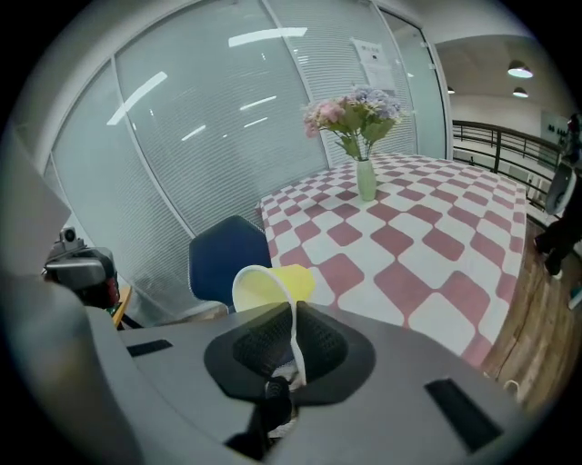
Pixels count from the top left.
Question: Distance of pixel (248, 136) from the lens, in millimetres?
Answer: 733 millimetres from the camera.

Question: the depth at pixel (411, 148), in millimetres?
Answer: 1032 millimetres, roughly.

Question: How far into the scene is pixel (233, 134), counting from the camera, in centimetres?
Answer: I'd estimate 70.3 centimetres.

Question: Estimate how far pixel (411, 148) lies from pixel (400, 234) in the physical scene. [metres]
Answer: Looks like 1.531 metres.

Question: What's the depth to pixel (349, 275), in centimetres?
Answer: 24.5 centimetres from the camera.

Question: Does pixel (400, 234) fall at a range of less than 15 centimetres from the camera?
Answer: No.

